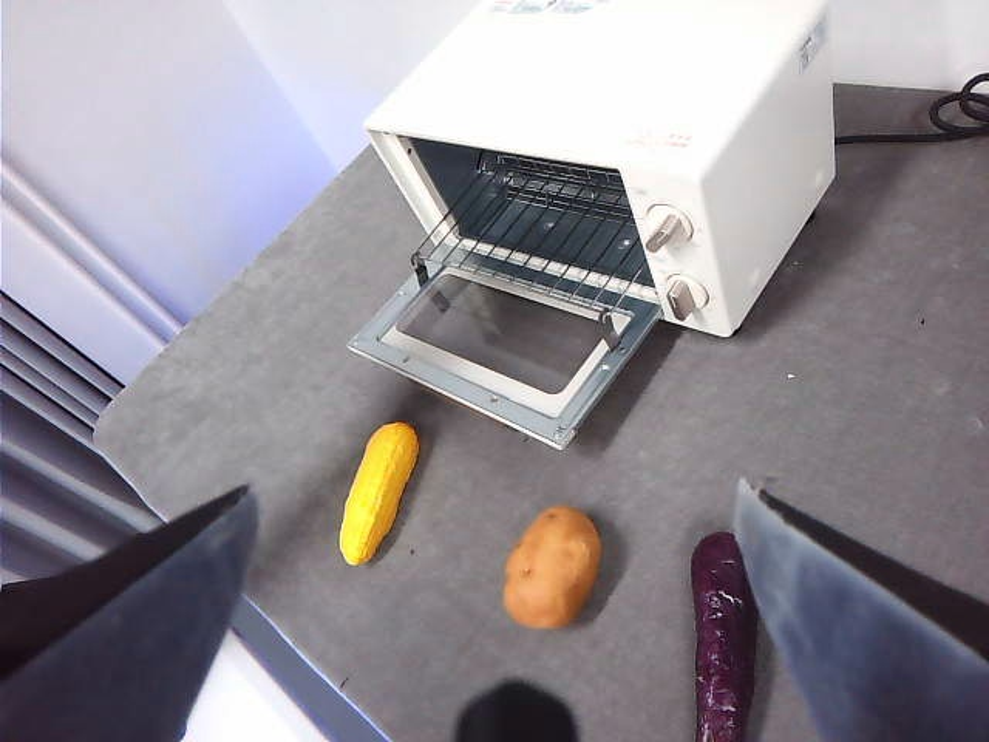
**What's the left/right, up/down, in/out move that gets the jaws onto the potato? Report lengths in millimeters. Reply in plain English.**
33 mm to the right, 237 mm down and 294 mm forward, relative to the hand.

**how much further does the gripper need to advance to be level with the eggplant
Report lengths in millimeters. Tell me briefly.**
237 mm.

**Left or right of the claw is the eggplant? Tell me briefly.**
Right, judging by the image.

